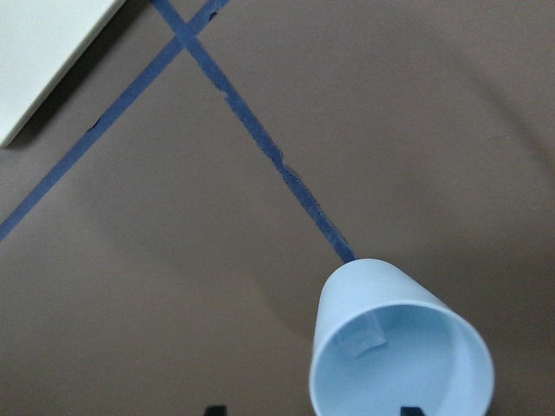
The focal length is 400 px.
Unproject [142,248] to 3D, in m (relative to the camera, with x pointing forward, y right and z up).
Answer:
(0.294, -0.100, -0.031)

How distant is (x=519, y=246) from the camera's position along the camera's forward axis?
22.2 centimetres

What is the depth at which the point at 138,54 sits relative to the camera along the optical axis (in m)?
0.264

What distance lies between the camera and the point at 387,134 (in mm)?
230

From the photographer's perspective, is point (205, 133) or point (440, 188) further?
point (205, 133)

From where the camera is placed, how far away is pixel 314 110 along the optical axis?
0.785 ft

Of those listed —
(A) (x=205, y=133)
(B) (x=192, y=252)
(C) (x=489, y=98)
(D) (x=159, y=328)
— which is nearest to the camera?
(C) (x=489, y=98)

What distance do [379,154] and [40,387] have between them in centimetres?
35.3

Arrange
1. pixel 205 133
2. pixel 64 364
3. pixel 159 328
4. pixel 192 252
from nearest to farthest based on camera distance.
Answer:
pixel 205 133, pixel 192 252, pixel 159 328, pixel 64 364

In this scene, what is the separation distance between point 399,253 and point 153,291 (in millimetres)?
179

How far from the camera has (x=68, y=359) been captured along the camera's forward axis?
0.338 metres

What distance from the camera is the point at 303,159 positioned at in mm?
247

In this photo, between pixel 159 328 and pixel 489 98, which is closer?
pixel 489 98

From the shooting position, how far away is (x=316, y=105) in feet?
0.782

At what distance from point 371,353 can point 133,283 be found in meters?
0.180

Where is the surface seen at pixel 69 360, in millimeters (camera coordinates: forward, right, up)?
(338, -176, -131)

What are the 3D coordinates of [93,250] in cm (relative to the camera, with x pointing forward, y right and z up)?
(30.7, -14.2, -3.3)

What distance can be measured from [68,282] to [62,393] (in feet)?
0.354

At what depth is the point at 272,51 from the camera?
0.239 m

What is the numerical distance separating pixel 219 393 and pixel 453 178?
0.736ft

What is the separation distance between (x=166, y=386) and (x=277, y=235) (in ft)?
0.524

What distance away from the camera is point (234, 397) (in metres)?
0.297

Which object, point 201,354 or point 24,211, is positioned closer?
point 201,354
